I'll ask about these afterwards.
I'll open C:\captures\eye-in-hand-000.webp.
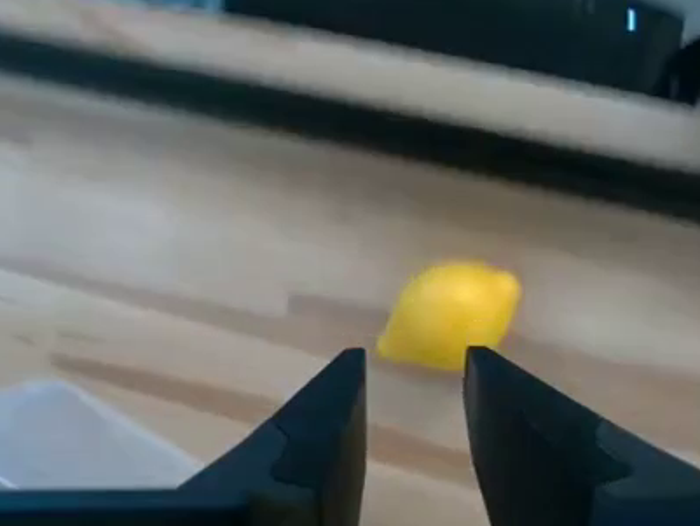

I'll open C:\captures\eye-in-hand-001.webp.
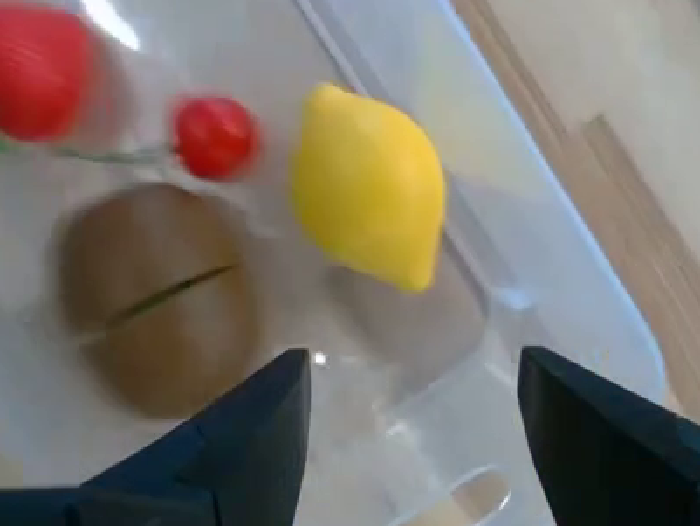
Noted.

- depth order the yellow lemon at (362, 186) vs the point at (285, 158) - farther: The point at (285, 158)
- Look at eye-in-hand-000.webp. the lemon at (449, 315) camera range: 0.224 metres
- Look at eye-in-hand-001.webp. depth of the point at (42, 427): 0.202 metres
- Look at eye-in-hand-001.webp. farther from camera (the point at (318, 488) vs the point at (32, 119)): The point at (318, 488)
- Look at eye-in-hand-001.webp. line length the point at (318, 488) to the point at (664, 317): 0.146 metres
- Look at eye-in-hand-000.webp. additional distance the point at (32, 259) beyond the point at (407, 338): 0.061 metres
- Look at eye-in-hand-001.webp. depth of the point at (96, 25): 0.187 metres
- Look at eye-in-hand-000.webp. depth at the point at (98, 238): 0.288 metres
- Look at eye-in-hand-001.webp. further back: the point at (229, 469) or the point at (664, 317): The point at (664, 317)
